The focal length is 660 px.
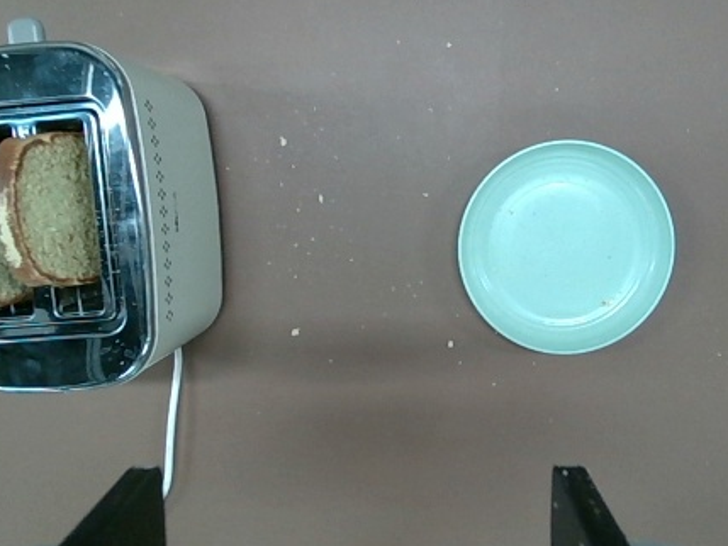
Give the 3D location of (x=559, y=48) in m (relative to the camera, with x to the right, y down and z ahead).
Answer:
(0.183, -0.211, 0.595)

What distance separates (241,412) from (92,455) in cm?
16.1

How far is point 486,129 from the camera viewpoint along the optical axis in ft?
2.008

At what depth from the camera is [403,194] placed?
0.628 meters

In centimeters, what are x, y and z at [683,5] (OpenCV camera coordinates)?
(29.7, -24.9, 57.9)

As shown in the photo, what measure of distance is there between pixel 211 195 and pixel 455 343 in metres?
0.271

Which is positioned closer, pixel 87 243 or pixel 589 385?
pixel 87 243

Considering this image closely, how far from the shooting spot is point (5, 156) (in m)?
0.428

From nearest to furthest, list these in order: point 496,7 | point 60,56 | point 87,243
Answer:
1. point 60,56
2. point 87,243
3. point 496,7

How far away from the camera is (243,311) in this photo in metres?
0.657

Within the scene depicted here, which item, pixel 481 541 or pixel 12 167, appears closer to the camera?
pixel 12 167

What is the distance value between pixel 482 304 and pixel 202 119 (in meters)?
0.312

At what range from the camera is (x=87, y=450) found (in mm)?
691

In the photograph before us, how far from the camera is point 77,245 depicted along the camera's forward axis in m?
0.481

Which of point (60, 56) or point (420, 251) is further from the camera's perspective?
point (420, 251)

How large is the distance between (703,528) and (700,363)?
166 millimetres

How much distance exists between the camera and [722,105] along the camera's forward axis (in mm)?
588

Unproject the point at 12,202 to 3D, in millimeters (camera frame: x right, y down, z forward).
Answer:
(-221, -45, 424)

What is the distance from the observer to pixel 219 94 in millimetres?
631

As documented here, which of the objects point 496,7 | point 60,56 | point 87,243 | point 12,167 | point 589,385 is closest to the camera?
point 12,167

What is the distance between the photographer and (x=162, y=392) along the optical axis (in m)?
0.676

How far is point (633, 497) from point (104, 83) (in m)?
0.599

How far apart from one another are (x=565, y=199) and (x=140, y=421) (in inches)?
18.66
